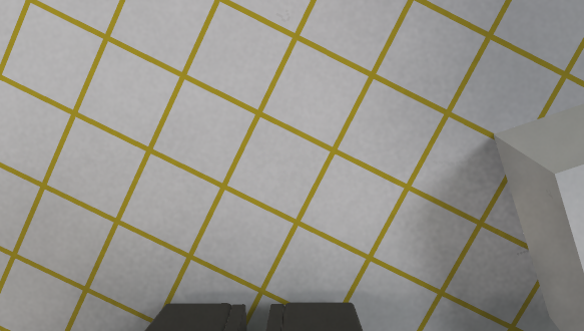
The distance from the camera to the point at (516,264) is 4 inches.
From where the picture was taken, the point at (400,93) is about 4 inches away.
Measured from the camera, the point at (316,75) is 4 inches away.
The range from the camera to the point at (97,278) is 4 inches.
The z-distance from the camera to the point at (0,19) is 4 inches.
